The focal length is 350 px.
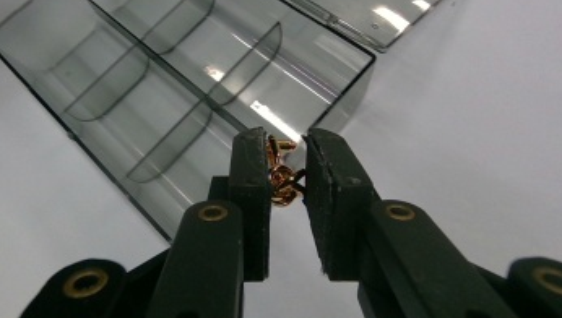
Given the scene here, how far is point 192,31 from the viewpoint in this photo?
0.231 m

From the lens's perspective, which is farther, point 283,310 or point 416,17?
point 416,17

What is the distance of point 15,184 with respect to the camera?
214 mm

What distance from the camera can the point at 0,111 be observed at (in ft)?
0.762

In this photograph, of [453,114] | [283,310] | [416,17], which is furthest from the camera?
[416,17]

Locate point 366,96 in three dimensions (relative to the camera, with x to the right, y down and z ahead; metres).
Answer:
(0.049, -0.036, 0.206)

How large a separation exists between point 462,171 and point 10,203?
0.262 meters

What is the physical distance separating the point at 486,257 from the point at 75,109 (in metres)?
0.232

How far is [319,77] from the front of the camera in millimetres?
210

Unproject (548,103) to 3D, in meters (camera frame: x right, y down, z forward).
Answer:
(0.142, -0.030, 0.192)

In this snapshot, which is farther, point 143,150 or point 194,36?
point 194,36

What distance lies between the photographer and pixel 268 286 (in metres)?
0.179

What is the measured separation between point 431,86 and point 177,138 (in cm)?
14.6

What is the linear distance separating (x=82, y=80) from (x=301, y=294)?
0.194 metres

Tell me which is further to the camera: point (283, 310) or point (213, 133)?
point (213, 133)

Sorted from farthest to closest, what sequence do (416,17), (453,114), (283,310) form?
(416,17)
(453,114)
(283,310)

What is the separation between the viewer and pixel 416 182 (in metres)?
0.187

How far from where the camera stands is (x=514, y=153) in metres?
0.186

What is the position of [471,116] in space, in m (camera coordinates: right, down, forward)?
(0.103, -0.023, 0.195)

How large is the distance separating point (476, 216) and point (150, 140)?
0.182 meters

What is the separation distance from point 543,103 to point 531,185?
4.8 cm

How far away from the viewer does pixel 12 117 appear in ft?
0.752

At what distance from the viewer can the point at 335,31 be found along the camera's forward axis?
17.1cm
